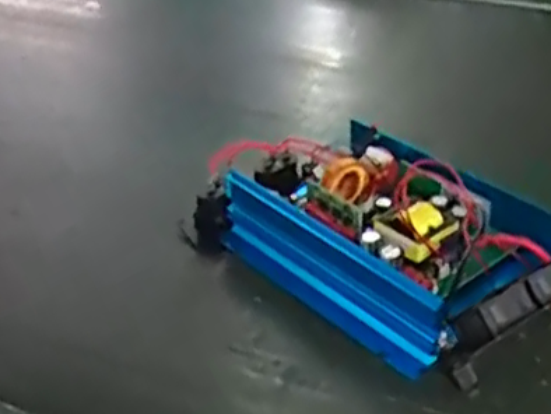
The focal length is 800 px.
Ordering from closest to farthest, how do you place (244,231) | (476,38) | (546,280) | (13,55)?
(546,280) → (244,231) → (13,55) → (476,38)

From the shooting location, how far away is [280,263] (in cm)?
59.9

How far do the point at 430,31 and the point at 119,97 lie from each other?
0.421 meters

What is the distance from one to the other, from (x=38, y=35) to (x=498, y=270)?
2.191ft

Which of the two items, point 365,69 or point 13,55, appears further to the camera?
point 365,69

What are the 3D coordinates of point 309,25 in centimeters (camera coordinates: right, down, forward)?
(4.7, -24.1, 107.7)

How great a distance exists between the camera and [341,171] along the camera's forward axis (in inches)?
23.71

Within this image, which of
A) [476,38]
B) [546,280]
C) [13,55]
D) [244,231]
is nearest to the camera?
[546,280]

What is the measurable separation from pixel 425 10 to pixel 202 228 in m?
0.563

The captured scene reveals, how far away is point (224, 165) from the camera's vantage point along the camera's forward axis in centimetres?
63.7

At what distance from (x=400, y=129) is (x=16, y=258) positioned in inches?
21.77

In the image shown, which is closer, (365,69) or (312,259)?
(312,259)

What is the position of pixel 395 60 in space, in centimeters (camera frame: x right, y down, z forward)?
(16.5, -20.1, 110.2)

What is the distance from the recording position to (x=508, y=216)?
0.577m

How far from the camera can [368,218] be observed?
58.8 centimetres

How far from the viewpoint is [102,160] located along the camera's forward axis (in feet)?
3.675

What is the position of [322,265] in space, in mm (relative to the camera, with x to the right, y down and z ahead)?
(34, 41, 567)

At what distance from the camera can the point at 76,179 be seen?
114.5 cm

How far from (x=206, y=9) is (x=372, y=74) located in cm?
24.1

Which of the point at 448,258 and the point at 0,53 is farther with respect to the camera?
the point at 0,53

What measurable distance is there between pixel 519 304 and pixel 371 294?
10.8 cm

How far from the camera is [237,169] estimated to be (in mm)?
641

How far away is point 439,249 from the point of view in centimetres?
55.1
